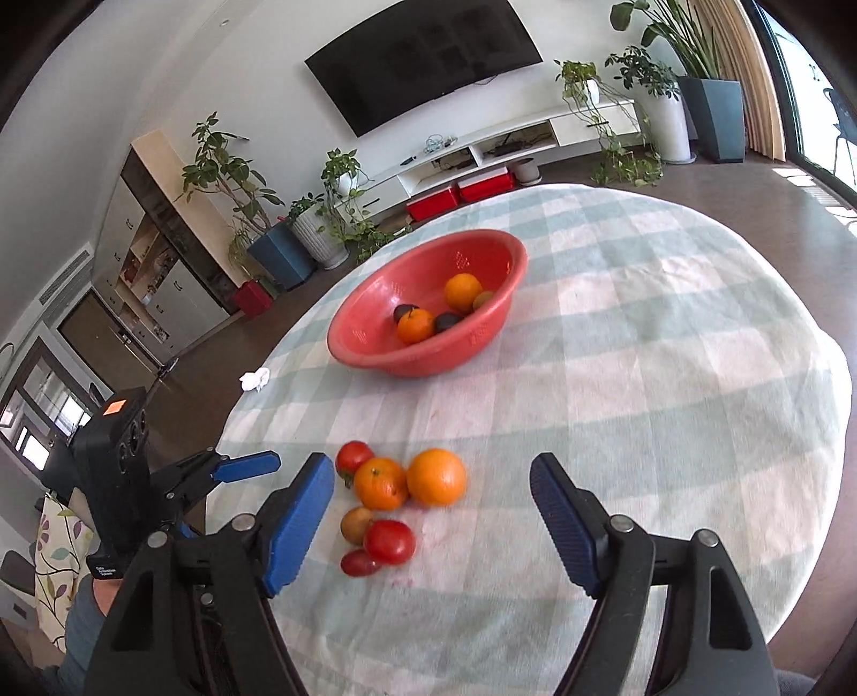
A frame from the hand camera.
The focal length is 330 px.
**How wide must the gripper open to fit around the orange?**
37 mm

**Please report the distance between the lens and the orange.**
183 mm

